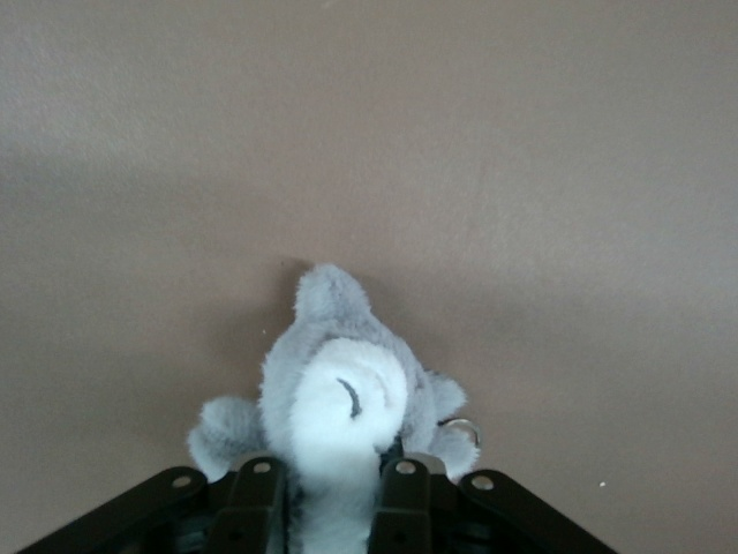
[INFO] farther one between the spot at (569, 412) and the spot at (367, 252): The spot at (569, 412)
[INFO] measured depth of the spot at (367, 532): 12.0cm
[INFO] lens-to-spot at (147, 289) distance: 16.9cm
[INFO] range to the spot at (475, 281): 19.0cm
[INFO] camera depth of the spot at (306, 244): 17.6cm
